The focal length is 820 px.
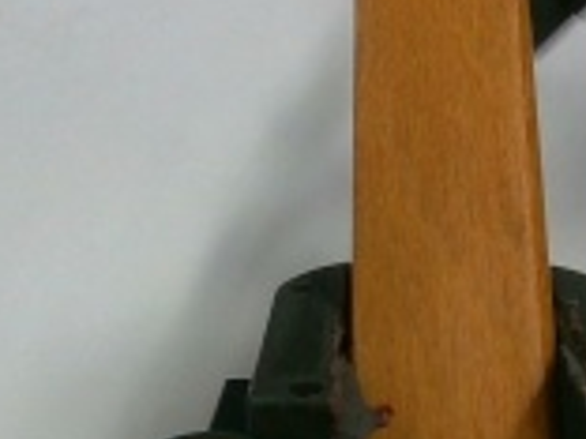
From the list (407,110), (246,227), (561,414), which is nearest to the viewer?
(561,414)

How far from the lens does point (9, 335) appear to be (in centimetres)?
29.2

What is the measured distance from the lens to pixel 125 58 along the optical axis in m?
0.385

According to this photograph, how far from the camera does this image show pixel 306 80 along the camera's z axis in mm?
375

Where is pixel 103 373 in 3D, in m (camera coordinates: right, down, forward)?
(-0.064, 0.053, 0.282)

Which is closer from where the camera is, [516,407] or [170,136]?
[516,407]

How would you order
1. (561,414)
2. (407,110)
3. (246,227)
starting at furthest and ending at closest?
1. (246,227)
2. (407,110)
3. (561,414)

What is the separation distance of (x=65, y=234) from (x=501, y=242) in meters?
0.251

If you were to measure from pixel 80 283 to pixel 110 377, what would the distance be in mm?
42

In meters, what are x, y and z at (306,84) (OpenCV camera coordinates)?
(0.007, -0.059, 0.374)

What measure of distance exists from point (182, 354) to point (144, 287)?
3.3 centimetres

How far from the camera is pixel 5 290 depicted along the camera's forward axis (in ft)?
0.999

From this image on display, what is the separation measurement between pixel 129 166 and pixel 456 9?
0.787 ft

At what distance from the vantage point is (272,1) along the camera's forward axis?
0.412 m

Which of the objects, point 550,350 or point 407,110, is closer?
point 550,350

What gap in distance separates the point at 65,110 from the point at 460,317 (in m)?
0.301

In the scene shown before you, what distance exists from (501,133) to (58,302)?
229 mm

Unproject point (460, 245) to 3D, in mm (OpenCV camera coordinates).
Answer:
(20, 3, 96)

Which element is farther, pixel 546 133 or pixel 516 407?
pixel 546 133

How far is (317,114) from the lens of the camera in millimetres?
361

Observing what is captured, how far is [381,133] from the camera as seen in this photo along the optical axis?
108mm

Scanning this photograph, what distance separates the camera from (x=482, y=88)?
11.0cm

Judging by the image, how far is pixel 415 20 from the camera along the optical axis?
12.0cm
